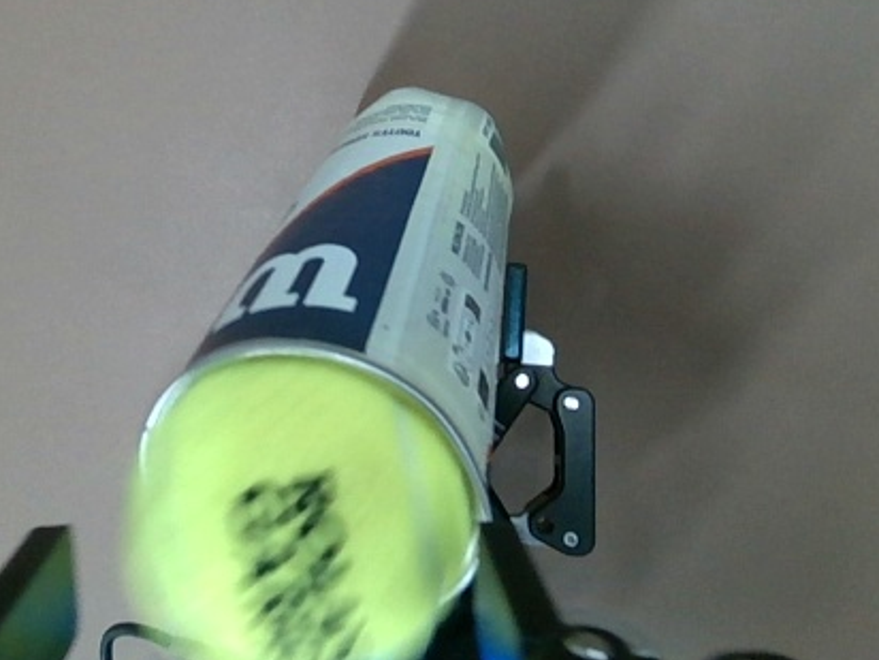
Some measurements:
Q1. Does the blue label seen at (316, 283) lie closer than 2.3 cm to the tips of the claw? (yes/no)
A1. No.

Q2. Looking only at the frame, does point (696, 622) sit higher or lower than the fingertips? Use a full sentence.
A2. In the frame, point (696, 622) appears lower than the fingertips.

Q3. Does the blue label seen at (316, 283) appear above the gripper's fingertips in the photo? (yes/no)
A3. Yes.

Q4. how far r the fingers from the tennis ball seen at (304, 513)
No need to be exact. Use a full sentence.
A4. The Euclidean distance from the gripper fingertips to the tennis ball seen at (304, 513) is 0.04 m.

